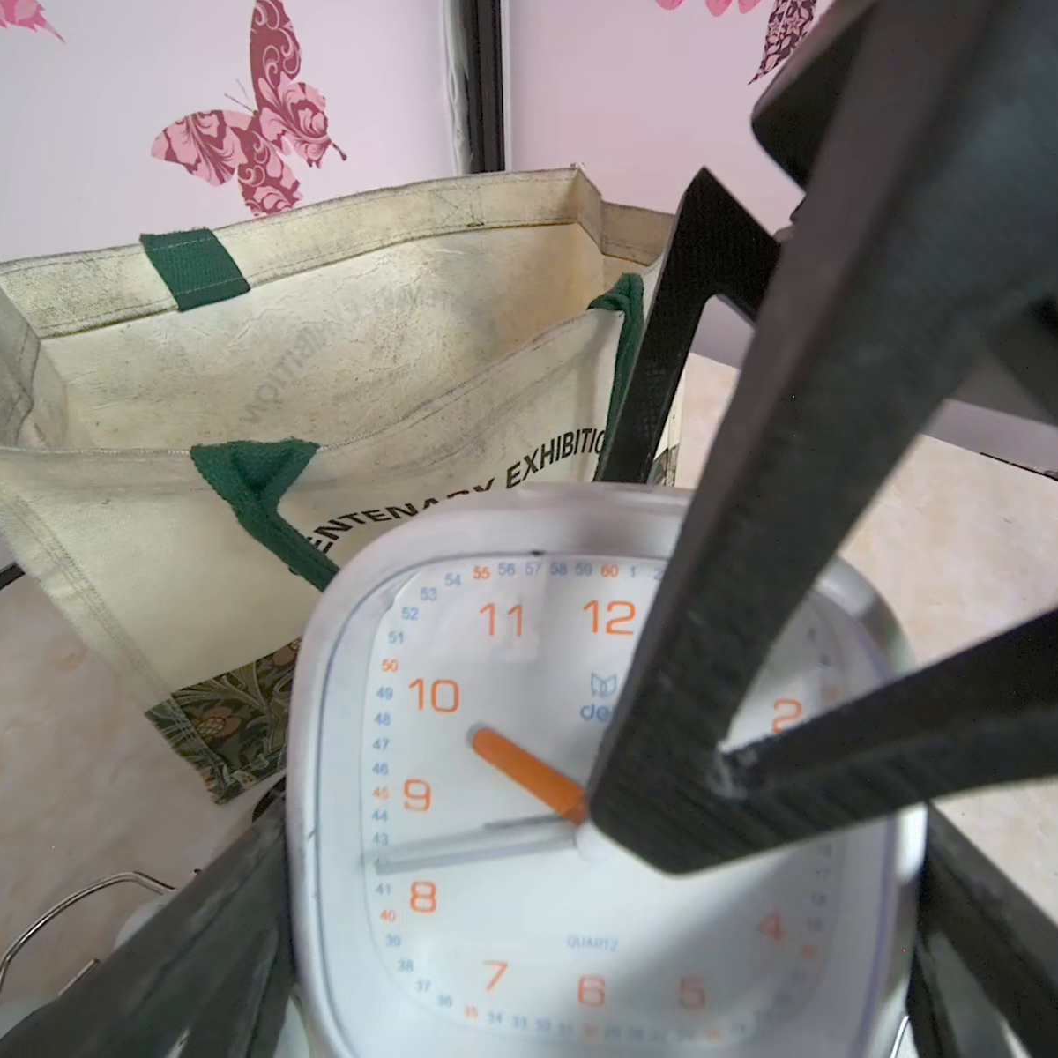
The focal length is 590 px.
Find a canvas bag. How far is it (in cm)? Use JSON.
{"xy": [332, 365], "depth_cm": 36.4}
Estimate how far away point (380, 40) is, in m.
0.59
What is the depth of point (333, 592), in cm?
8.3
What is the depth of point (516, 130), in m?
0.74
